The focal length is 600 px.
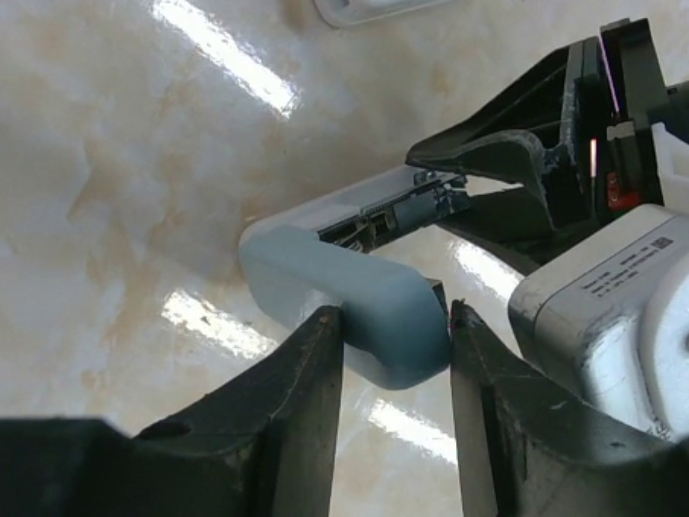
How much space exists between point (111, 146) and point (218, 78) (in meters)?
0.05

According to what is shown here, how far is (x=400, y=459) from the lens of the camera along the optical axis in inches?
11.51

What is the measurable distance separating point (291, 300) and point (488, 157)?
78mm

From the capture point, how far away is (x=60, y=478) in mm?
35

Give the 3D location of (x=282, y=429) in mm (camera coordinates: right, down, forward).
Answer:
(-8, 21, 75)

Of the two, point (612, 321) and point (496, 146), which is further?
point (496, 146)

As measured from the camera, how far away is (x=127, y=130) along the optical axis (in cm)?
21.1

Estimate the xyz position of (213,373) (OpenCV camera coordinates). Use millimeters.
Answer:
(-51, 45, 239)

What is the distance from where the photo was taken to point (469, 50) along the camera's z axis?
0.28m

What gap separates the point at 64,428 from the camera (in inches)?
1.44

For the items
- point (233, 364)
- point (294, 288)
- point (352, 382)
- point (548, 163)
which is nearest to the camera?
point (548, 163)

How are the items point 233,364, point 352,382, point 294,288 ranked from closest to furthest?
point 294,288
point 233,364
point 352,382

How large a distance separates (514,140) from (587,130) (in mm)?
23

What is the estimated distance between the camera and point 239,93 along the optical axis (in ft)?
0.75

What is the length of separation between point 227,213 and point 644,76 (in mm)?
153

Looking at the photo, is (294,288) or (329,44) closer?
(294,288)

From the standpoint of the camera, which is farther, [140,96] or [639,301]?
[140,96]

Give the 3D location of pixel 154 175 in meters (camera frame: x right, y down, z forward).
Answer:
(-0.068, -0.030, 0.218)

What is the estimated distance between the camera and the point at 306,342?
116 mm

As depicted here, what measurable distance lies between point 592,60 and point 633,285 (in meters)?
0.11

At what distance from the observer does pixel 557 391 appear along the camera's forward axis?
0.292 feet

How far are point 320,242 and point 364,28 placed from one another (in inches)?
4.71

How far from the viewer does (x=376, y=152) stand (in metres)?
0.26
